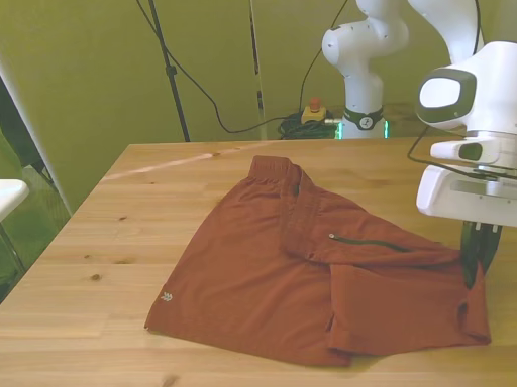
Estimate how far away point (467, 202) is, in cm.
54.4
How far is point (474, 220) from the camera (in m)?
0.555
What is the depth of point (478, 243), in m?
0.558
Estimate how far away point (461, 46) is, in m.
0.689
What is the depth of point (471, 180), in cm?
54.5
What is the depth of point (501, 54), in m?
0.536
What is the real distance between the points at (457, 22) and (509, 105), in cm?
23.0
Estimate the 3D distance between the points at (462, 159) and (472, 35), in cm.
27.8
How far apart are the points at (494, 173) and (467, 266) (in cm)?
14.0
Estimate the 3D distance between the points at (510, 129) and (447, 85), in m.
0.106
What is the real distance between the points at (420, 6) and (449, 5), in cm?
4.7
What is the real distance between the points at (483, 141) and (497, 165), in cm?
3.7
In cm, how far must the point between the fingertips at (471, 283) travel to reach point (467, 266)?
2.8
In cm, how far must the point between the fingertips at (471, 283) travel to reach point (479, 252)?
5.1
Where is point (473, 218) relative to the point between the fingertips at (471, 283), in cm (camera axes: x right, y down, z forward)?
-0.8, -9.8, -2.6
